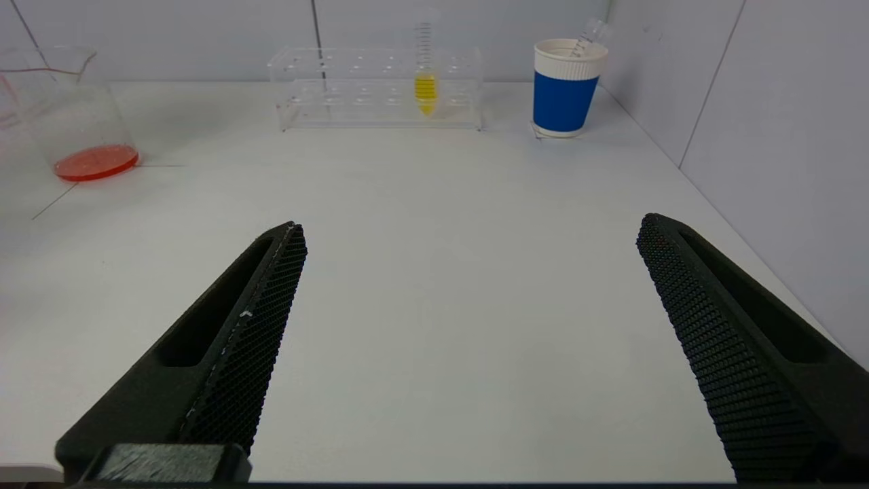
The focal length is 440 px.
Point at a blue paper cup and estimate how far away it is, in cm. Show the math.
Location: (565, 73)
Edges: (568, 136), (571, 39)
Size in pixels = sqrt((571 - 568)**2 + (136 - 39)**2) = 97 px
True size ~ 10.8 cm
Distance from the camera = focal length * true size / size in pixels = 440 * 10.8 / 97 = 49.0 cm
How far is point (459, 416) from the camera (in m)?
0.23
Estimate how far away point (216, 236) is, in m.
0.36
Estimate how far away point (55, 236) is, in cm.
35.4
